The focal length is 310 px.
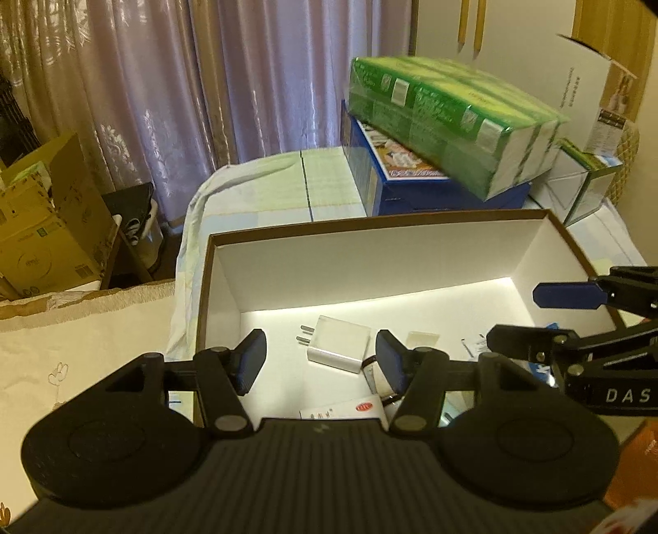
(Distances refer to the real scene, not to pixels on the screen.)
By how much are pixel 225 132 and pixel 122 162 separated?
55.6cm

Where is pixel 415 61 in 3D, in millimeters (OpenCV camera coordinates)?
(146, -311, 387)

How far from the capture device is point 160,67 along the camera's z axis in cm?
94.1

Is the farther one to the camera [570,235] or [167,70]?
[167,70]

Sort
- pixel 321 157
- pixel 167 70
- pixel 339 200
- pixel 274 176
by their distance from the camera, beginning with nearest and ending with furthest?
1. pixel 339 200
2. pixel 274 176
3. pixel 321 157
4. pixel 167 70

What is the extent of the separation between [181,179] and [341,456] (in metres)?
1.548

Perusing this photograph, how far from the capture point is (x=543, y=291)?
178 mm

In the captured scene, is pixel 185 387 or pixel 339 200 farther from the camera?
pixel 339 200

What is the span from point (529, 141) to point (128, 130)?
1.452 m

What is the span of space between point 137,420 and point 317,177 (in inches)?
18.28

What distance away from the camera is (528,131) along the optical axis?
256 millimetres

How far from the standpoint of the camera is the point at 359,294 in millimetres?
318

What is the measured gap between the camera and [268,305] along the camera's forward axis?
313 millimetres

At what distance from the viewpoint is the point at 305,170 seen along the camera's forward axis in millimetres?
497

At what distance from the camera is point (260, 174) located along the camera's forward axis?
48.7cm

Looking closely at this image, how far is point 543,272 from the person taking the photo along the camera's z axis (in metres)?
0.282

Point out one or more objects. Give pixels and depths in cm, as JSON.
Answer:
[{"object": "charger", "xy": [338, 345], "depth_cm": 26.9}, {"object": "box", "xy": [369, 242], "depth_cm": 26.1}]

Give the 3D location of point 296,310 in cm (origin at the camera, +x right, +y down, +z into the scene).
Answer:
(-2.7, 5.2, 32.1)
